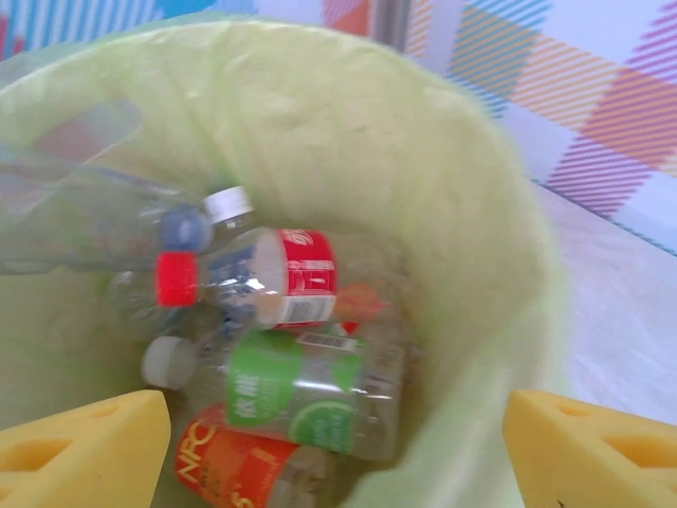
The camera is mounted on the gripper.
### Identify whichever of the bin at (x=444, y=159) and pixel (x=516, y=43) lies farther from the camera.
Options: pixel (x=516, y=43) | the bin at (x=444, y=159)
pixel (x=516, y=43)

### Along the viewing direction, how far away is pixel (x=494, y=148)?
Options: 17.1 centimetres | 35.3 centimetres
17.1 centimetres

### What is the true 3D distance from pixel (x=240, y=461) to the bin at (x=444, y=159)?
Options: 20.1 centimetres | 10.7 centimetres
20.1 centimetres

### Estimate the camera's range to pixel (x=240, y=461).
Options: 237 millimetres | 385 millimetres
237 millimetres

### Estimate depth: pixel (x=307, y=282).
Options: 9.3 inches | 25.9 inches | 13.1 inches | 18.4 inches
9.3 inches

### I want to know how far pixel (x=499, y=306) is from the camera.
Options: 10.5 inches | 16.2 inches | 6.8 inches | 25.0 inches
6.8 inches

